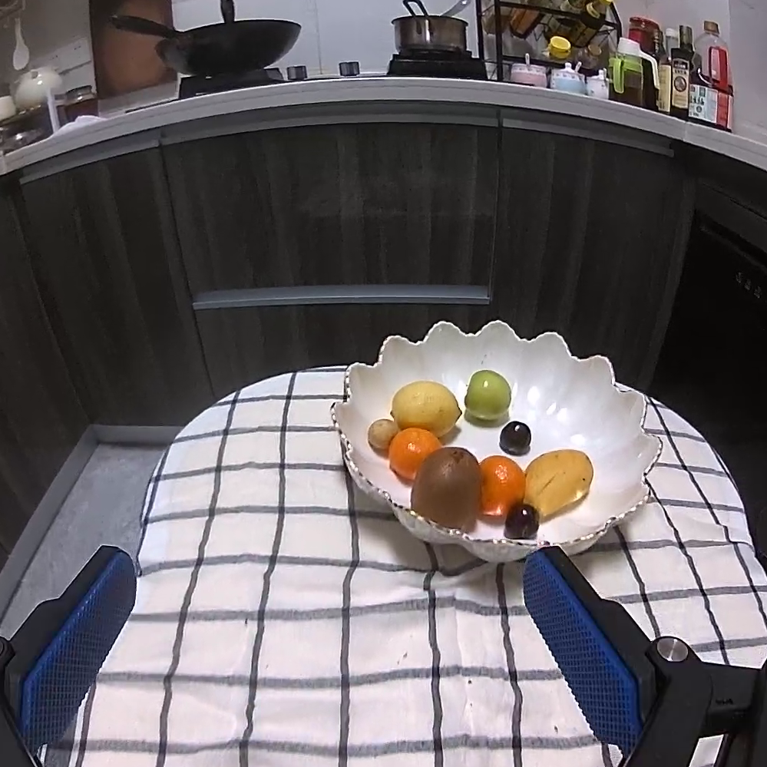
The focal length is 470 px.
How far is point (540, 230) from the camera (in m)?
0.753
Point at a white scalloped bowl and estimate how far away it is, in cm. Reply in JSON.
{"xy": [571, 401], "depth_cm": 43.7}
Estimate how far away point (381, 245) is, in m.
0.812
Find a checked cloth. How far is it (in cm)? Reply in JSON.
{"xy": [324, 699], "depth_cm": 26.3}
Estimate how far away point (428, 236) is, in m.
0.792
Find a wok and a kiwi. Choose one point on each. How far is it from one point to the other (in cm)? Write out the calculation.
Wok: at (234, 44), depth ≈ 73.2 cm
Kiwi: at (443, 491), depth ≈ 32.2 cm
Gap across the image ≈ 85.6 cm
Depth gap = 73.2 - 32.2 = 41.0 cm
Straight-line distance = sqrt(gap across the image^2 + depth gap^2) = sqrt(85.6^2 + 41.0^2) = 94.9 cm
